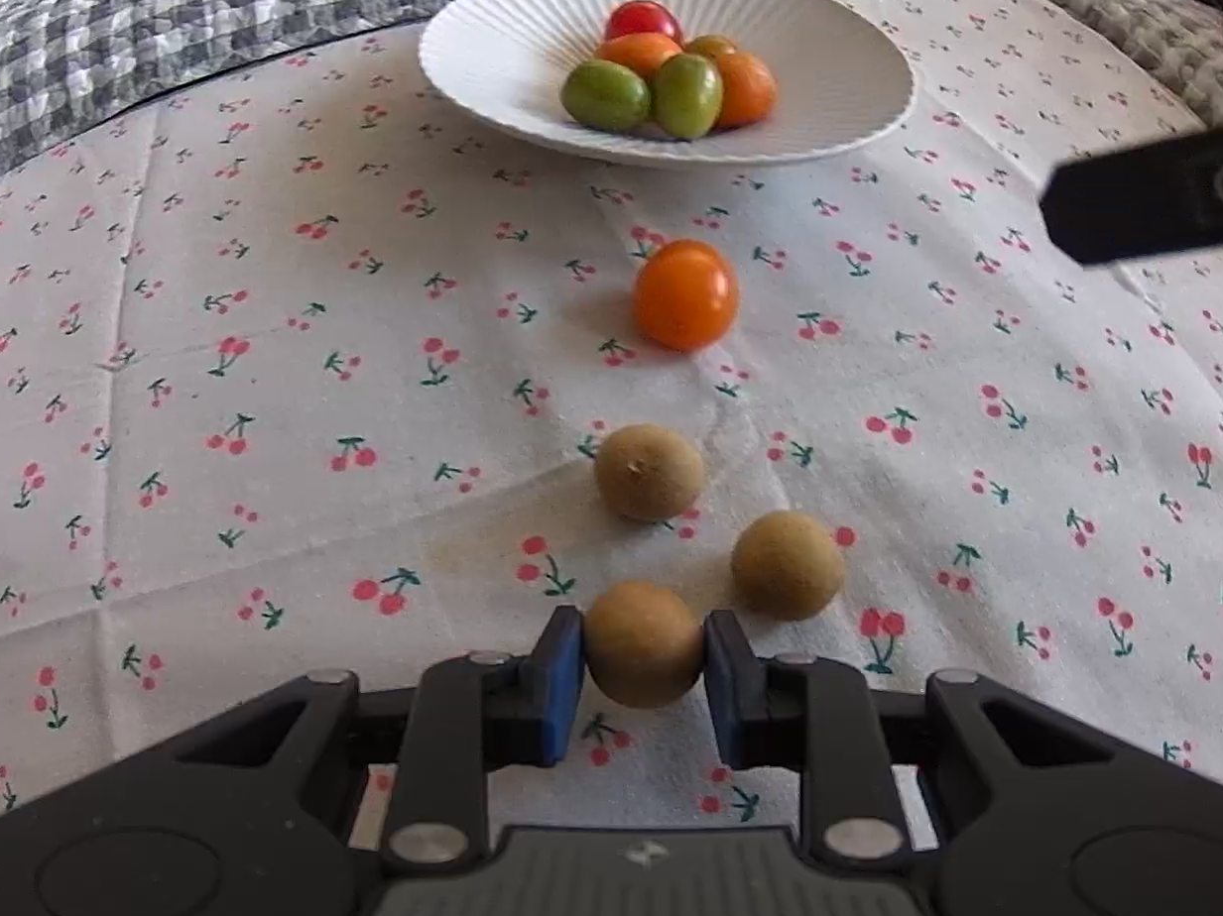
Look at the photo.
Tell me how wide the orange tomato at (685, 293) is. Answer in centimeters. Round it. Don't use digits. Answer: Three centimetres.
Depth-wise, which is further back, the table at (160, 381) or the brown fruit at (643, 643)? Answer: The table.
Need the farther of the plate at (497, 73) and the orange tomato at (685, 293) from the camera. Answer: The plate.
